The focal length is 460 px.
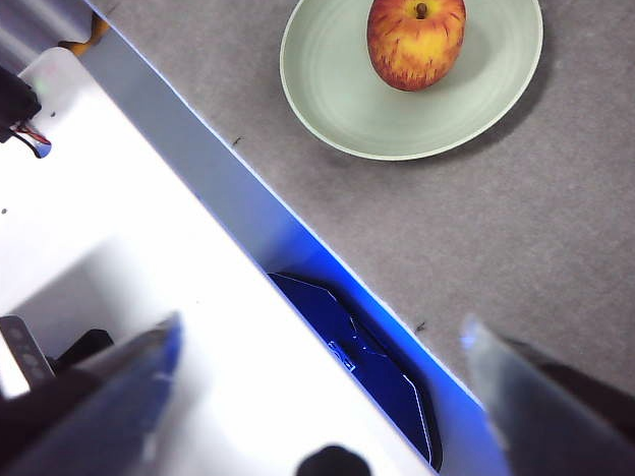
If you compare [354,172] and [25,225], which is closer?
[354,172]

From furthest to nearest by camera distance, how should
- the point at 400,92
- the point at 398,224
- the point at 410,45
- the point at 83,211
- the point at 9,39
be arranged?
1. the point at 9,39
2. the point at 83,211
3. the point at 400,92
4. the point at 398,224
5. the point at 410,45

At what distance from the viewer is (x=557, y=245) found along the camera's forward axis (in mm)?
309

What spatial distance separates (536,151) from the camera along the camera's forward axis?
0.329 metres

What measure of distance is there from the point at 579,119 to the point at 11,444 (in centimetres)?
36.7

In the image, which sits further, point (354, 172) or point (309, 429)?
point (354, 172)

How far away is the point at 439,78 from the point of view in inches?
13.34

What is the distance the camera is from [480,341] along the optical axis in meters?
0.124

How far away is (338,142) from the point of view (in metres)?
0.359

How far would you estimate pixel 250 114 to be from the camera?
0.401m

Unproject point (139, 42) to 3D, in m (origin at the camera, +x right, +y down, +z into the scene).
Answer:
(-0.173, -0.191, 0.454)

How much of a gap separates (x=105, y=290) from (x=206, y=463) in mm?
165

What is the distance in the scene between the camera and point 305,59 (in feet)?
1.314

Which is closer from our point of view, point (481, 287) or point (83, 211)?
point (481, 287)

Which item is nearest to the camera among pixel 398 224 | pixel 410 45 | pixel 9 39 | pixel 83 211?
pixel 410 45

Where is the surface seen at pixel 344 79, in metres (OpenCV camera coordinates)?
(0.023, -0.133, 0.386)

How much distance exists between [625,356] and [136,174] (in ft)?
1.305

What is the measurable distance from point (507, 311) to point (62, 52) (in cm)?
48.8

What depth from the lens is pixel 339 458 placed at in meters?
0.209

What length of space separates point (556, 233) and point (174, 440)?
0.311m

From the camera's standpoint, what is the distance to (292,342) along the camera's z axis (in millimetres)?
339

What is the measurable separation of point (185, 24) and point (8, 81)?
17.3cm

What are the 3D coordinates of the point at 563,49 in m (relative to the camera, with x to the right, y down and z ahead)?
(0.185, -0.142, 0.344)
